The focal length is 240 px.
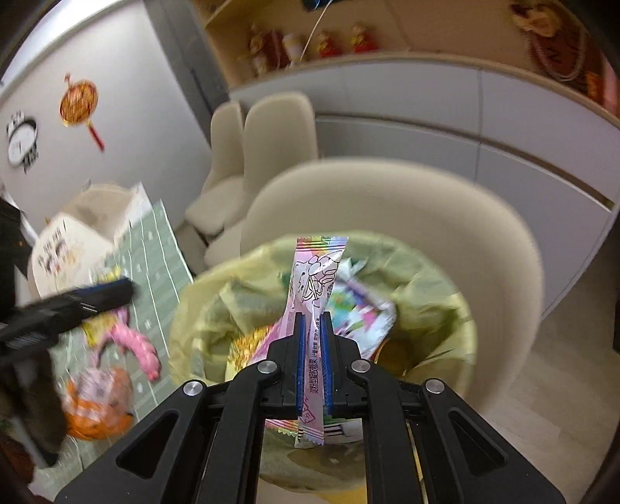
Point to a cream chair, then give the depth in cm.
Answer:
[503, 247], 14.7 cm

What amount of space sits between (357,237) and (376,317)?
0.083 m

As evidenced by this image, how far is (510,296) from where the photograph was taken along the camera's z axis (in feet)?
0.486

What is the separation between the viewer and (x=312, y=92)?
70.1 centimetres

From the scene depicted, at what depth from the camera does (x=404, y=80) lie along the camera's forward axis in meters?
0.455

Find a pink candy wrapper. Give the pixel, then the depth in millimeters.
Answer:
(316, 271), 129 millimeters

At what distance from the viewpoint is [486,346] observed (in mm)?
169

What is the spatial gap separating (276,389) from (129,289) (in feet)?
0.404

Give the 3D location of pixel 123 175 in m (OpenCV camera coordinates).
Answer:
(-1.591, -0.726, 1.480)

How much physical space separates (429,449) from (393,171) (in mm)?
211

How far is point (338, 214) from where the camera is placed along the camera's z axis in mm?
232

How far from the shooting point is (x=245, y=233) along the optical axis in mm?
300

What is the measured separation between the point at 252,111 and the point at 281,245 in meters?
0.799

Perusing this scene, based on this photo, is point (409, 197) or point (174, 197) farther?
point (174, 197)

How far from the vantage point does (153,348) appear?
10.60 inches

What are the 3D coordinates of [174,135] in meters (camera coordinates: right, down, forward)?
(-1.189, -1.093, 1.635)

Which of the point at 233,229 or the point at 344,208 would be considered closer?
the point at 344,208

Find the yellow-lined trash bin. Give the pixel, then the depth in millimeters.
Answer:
(186, 294), 209 millimeters

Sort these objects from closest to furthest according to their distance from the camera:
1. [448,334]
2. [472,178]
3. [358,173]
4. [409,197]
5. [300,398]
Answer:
[300,398] → [448,334] → [409,197] → [358,173] → [472,178]

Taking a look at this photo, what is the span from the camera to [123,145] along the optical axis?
1355mm
